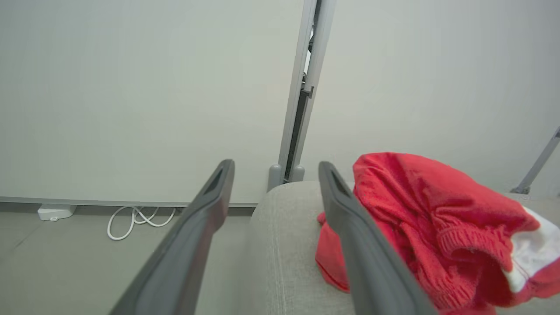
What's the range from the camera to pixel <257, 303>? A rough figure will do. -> approx. 26cm
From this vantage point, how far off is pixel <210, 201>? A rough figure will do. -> approx. 8cm
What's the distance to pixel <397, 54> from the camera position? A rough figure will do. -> approx. 59cm
